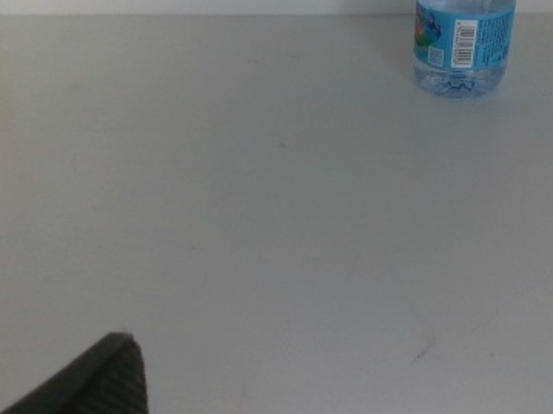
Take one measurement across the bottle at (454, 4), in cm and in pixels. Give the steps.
Physical size ≈ 6.1 cm
Opposite edges: (418, 2), (513, 9)
Size in pixels = √((513 - 418)² + (9 - 2)²) = 95 px
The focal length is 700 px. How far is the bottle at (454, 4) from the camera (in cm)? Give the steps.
Distance = focal length · physical size / size in pixels = 700 · 6.1 / 95 = 44.9 cm
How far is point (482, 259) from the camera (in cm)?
35.7
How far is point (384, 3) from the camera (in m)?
0.602
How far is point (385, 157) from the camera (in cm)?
43.5
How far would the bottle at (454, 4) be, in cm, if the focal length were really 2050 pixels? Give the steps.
Distance = focal length · physical size / size in pixels = 2050 · 6.1 / 95 = 131.6 cm
